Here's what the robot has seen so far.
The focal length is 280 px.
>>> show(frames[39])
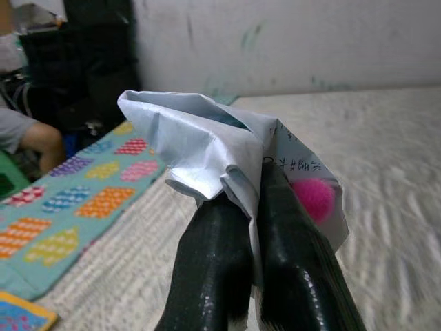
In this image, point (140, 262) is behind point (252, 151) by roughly 47 centimeters.
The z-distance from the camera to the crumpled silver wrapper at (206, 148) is 7 centimeters.
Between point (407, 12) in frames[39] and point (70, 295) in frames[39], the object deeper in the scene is point (407, 12) in frames[39].
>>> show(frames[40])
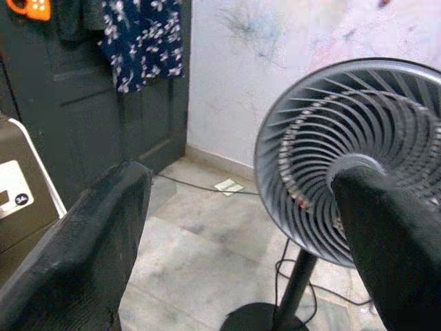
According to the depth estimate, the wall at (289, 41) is 109 centimeters from the camera.
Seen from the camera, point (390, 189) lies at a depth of 8 centimeters.
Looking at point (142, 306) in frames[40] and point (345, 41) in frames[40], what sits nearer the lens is point (142, 306) in frames[40].
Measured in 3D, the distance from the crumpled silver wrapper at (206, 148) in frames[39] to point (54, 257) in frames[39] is 68 centimeters.
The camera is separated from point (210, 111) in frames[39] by 9 centimeters.
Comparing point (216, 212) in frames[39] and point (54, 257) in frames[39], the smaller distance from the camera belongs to point (216, 212) in frames[39].
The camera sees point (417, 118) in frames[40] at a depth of 28 centimeters.
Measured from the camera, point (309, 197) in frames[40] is 36 centimeters away.
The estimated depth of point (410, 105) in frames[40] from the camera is 28 centimeters.
